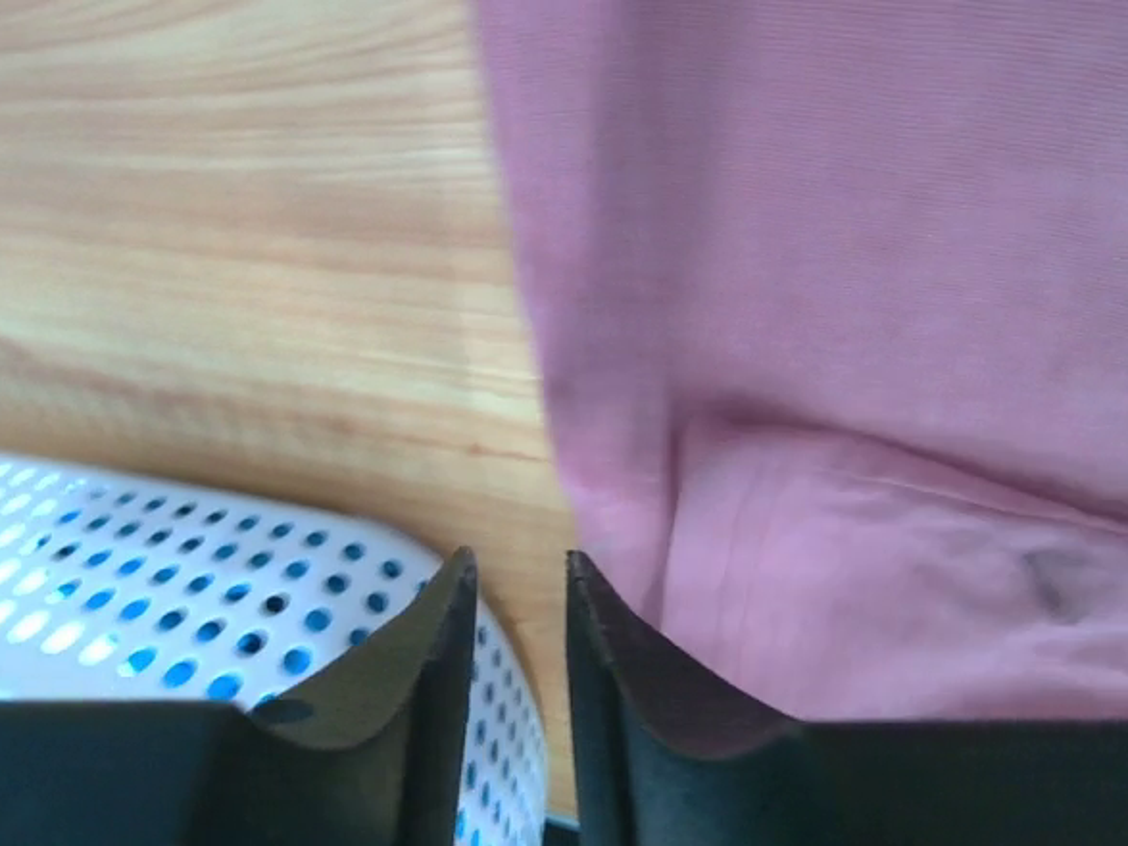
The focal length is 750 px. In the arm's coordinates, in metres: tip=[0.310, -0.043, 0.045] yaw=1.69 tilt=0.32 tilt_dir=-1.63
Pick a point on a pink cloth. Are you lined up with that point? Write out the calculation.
Pink cloth: at (823, 231)
Going straight down, the gripper lands at: (571, 445)
Offset right in the image ≈ 0.039 m
Offset up in the image ≈ 0.063 m
Image right, in the arm's axes = (cos(yaw), sin(yaw)) = (cos(1.69), sin(1.69)) = (-0.119, 0.993)
Image up, in the arm's axes = (-sin(yaw), cos(yaw)) = (-0.993, -0.119)
Move = offset right × image right + offset up × image up = 0.039 × (-0.119, 0.993) + 0.063 × (-0.993, -0.119) = (-0.067, 0.031) m
Target = tip + move = (0.310, -0.043) + (-0.067, 0.031) = (0.243, -0.012) m
Length of the move = √((-0.067)² + 0.031²) = 0.074 m
Lined up (within 0.02 m)? 0.074 ≥ 0.02, so no
